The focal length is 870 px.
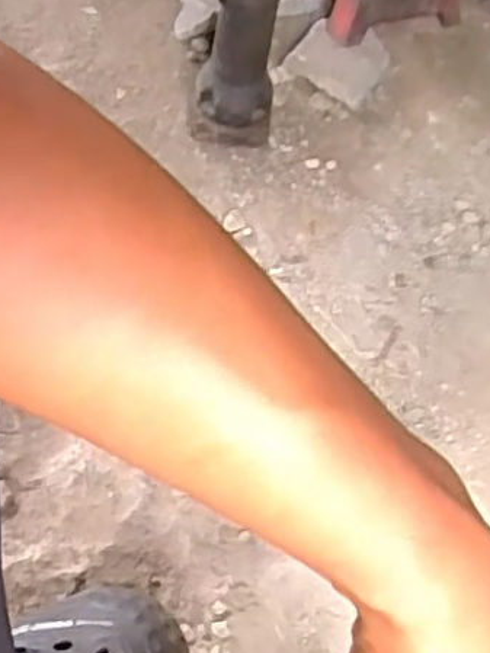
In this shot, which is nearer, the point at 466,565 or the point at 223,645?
the point at 466,565

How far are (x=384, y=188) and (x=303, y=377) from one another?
739 millimetres

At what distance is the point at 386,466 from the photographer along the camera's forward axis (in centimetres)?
22.9

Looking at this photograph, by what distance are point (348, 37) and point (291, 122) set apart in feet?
0.421

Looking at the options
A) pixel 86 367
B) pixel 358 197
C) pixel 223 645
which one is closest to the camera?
pixel 86 367

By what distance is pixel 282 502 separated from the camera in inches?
8.72

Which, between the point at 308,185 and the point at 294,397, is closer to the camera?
the point at 294,397

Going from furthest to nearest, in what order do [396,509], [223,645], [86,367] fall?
[223,645], [396,509], [86,367]

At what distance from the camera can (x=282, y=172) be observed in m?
0.931

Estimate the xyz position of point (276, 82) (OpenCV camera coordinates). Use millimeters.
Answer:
(35, -276, 1001)

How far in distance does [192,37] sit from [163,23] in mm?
44

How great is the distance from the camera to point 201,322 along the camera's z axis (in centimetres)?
20.9

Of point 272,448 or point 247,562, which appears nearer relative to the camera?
point 272,448

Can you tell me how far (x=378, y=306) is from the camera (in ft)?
2.696

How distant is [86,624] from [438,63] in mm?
741

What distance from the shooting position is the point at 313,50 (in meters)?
1.002

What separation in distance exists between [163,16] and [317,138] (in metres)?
0.253

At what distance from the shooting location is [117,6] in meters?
1.044

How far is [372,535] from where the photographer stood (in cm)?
22.6

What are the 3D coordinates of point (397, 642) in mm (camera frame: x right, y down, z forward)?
(41, 86, 238)

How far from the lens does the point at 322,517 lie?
22.3 cm

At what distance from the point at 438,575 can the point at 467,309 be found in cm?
63.2

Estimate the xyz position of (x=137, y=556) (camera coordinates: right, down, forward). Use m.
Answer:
(-0.082, 0.175, 0.660)
